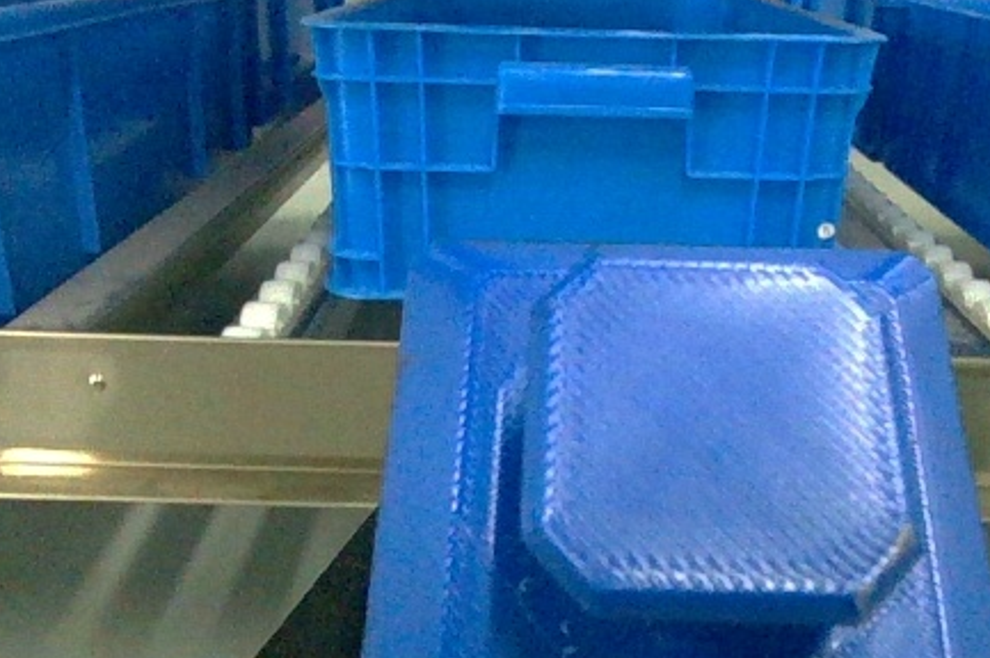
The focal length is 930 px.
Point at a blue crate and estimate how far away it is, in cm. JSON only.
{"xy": [552, 110], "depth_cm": 47.4}
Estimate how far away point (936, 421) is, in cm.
6.6
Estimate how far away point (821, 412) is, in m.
0.06
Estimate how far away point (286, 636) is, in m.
0.07
